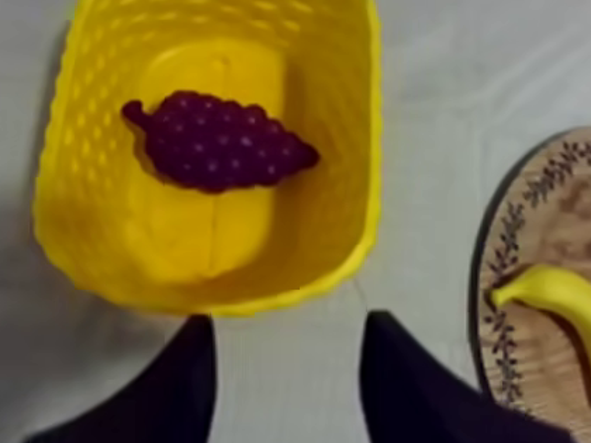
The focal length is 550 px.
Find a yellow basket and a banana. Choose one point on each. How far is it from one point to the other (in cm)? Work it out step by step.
Yellow basket: pixel (230, 18), depth ~ 39.0 cm
Banana: pixel (548, 289), depth ~ 36.6 cm
Offset across the image ~ 31.1 cm
Depth offset = 39.0 - 36.6 = 2.4 cm
Total distance = sqrt(offset across the image**2 + depth offset**2) = sqrt(31.1**2 + 2.4**2) = 31.2 cm
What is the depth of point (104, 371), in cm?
35.8
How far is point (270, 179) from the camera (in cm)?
36.8
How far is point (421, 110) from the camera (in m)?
0.427
